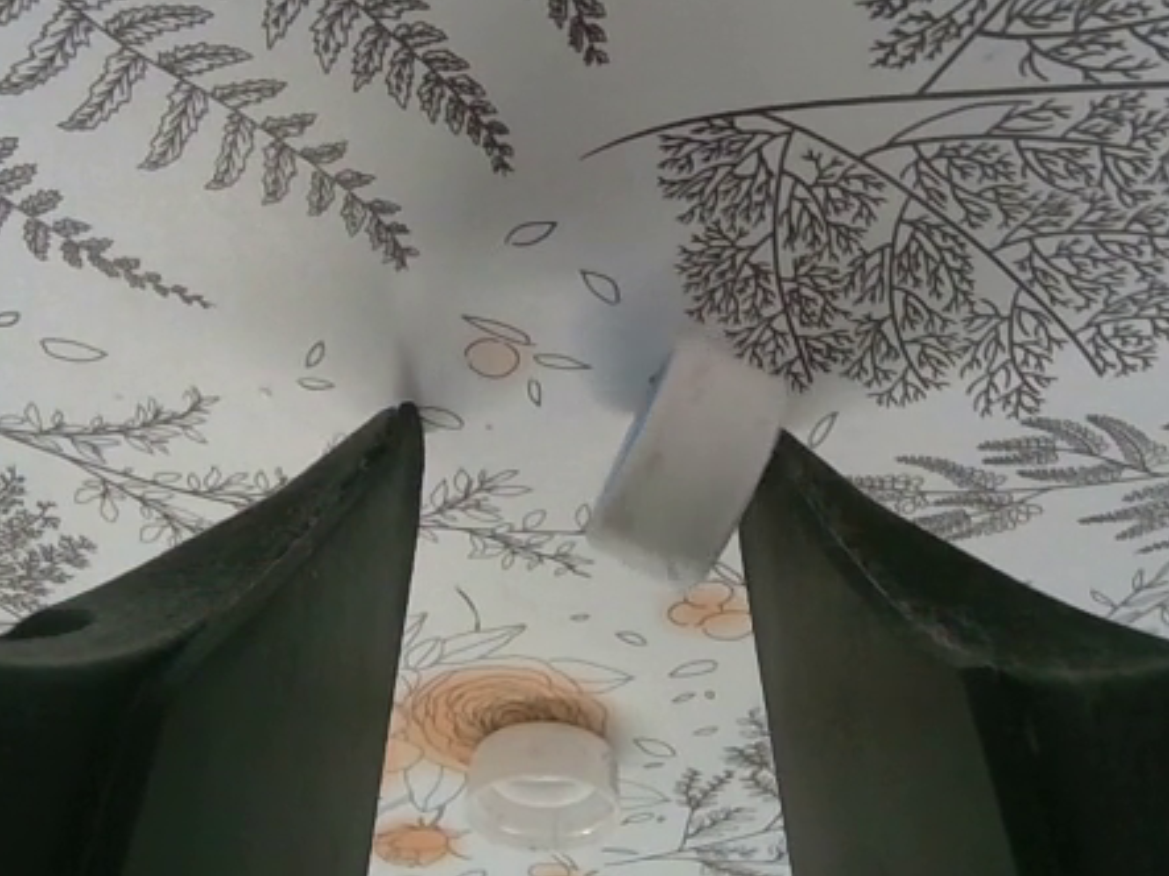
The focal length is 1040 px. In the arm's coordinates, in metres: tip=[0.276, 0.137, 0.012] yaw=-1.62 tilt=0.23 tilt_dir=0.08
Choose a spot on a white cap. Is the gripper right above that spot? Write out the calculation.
White cap: at (684, 460)
Spot straight below the gripper: (577, 420)
Offset right in the image ≈ 0.015 m
Offset up in the image ≈ 0.006 m, ignoring height (the point only appears below the landing spot because of the viewpoint)
Image right, in the arm's axes = (cos(yaw), sin(yaw)) = (cos(-1.62), sin(-1.62)) = (-0.049, -0.999)
Image up, in the arm's axes = (-sin(yaw), cos(yaw)) = (0.999, -0.049)
Move = offset right × image right + offset up × image up = 0.015 × (-0.049, -0.999) + 0.006 × (0.999, -0.049) = (0.005, -0.015) m
Goal = tip + move = (0.276, 0.137) + (0.005, -0.015) = (0.281, 0.122) m
Length of the move = √(0.005² + (-0.015)²) = 0.016 m
Lined up (within 0.02 m)? 0.016 < 0.02, so yes
